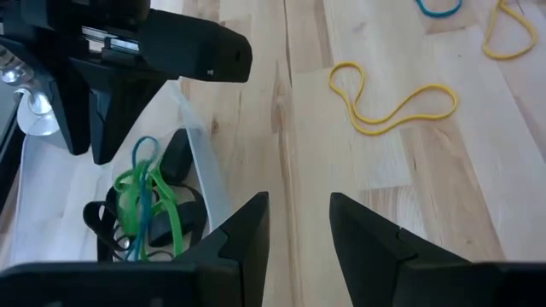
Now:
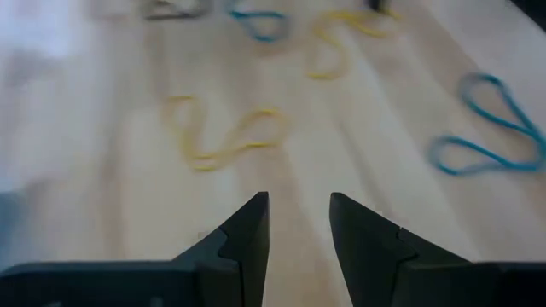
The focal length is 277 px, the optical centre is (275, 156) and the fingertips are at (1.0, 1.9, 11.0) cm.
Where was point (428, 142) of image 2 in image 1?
out of view
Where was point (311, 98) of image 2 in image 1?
[486, 79]
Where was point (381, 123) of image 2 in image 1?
out of view
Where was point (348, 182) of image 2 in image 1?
[529, 164]
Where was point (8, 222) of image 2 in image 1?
[201, 152]
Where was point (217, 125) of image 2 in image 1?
[382, 95]
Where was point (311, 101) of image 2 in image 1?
[488, 81]
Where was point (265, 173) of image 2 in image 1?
[434, 145]
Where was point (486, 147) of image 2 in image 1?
out of view
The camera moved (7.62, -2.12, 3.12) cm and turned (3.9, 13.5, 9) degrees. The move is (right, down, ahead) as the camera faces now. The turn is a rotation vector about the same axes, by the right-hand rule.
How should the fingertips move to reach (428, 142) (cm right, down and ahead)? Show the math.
Match in image 1: out of view, so can't triangulate
Depth by eye ≈ 20.1 cm
Right of the camera = (x − centre x) × depth ÷ focal length = (428 − 275) × 20.1 ÷ 277 = 11.1 cm
Down from the camera = (y − centre y) × depth ÷ focal length = (142 − 156) × 20.1 ÷ 277 = -1.0 cm
Offset = (right, down, depth) − fingertips = (11.1, -1.0, 20.1) − (1.0, 1.9, 11.0) = (10.1, -2.9, 9.1) cm
Between the fingers? no
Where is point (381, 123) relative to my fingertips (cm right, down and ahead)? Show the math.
Match in image 1: out of view, so can't triangulate
Depth by eye ≈ 21.3 cm
Right of the camera = (x − centre x) × depth ÷ focal length = (381 − 275) × 21.3 ÷ 277 = 8.2 cm
Down from the camera = (y − centre y) × depth ÷ focal length = (123 − 156) × 21.3 ÷ 277 = -2.5 cm
Offset = (right, down, depth) − fingertips = (8.2, -2.5, 21.3) − (1.0, 1.9, 11.0) = (7.2, -4.4, 10.3) cm
Between the fingers? no
